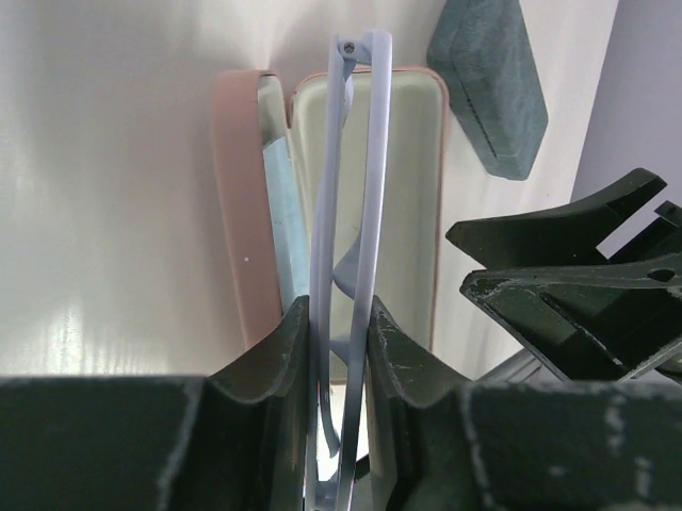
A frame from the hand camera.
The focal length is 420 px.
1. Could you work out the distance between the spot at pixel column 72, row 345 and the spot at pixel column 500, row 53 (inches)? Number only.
10.9
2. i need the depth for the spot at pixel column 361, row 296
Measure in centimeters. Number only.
11.7
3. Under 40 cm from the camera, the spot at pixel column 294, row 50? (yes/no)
Yes.
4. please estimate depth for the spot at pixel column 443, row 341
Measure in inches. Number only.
15.1
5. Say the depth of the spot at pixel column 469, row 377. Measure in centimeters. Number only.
46.8
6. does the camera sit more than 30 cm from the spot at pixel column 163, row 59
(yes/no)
No.
